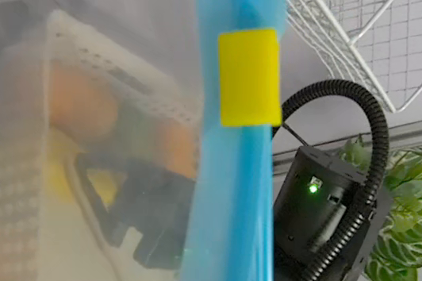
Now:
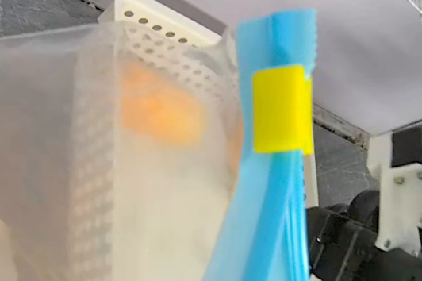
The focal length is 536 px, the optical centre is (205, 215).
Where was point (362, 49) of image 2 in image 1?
hidden
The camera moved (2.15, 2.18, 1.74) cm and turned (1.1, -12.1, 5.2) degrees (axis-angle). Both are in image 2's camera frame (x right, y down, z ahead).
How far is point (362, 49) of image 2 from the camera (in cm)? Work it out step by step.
Same point in image 1: hidden, so can't triangulate
Estimated depth ≈ 65.8 cm
